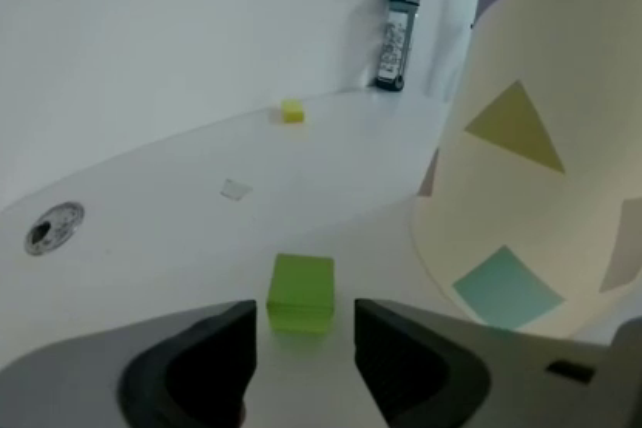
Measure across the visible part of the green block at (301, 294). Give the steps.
Real size ≈ 3.3 cm
Edges: (267, 292), (333, 297)
Size in the image = √((333 - 267)² + (297 - 292)²) = 66 px
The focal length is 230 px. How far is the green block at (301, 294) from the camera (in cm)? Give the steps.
Depth = focal length · real size / size in the image = 230 · 3.3 / 66 = 11.5 cm
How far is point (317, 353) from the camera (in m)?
0.112
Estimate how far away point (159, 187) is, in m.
0.202
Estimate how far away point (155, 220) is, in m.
0.173
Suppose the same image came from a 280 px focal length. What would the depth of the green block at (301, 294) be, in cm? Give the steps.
Depth = focal length · real size / size in the image = 280 · 3.3 / 66 = 14.0 cm
